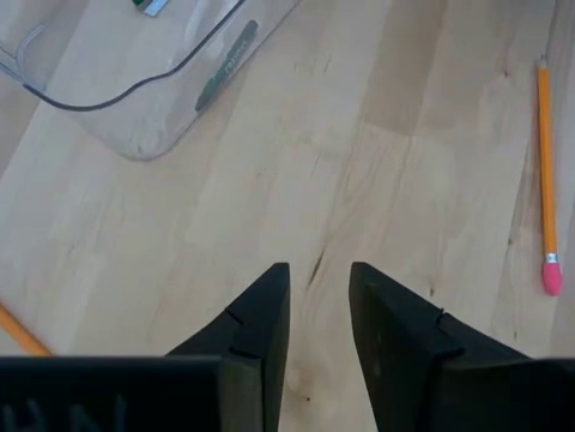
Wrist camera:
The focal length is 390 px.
Query: How far is the pencil located at <550, 271> displaced sideways from the gripper fingers? A rough figure will do.
Result: 191 millimetres right
Query: Along the approach direction, how far must the gripper still advance to reach the pencil located at <550, 271>? A rough figure will do.
Result: about 165 millimetres
